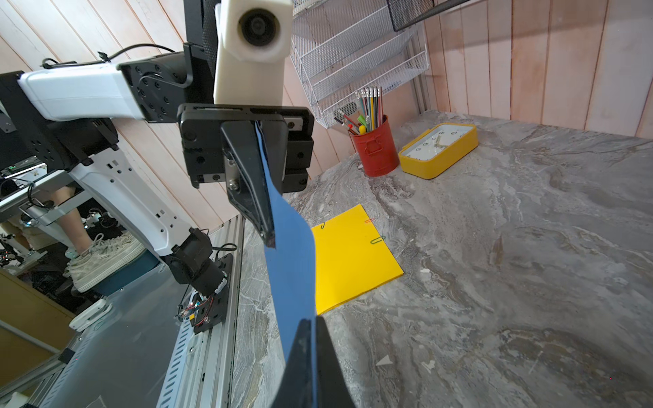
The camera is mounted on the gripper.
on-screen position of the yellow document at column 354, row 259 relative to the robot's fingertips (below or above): above
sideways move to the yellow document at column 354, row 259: 7cm to the right
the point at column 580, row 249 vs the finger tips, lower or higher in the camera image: higher
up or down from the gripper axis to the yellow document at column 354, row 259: down
